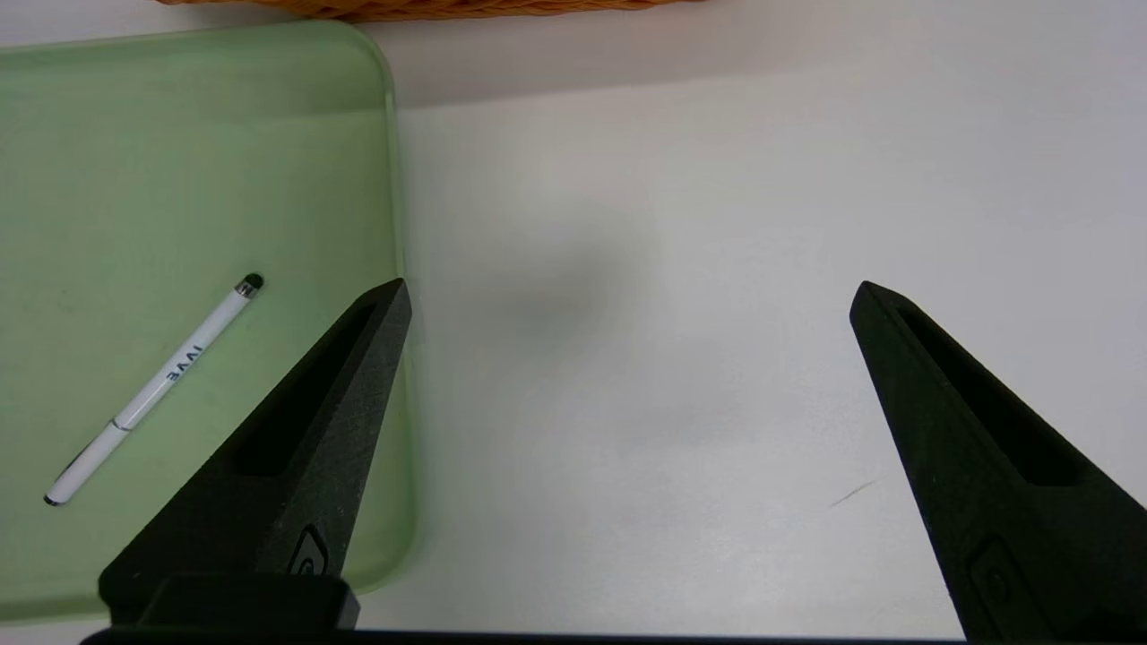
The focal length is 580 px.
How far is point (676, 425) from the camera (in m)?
0.276
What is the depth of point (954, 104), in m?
0.289
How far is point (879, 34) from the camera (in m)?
0.292
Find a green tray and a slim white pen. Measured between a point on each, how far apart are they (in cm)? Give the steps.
Green tray: at (201, 168), depth ≈ 28.6 cm
Slim white pen: at (90, 458), depth ≈ 26.7 cm
Difference in the image plane ≈ 14.5 cm
Depth difference = 28.6 − 26.7 = 1.9 cm
Total distance = √(difference in the image plane² + depth difference²) = √(14.5² + 1.9²) = 14.6 cm
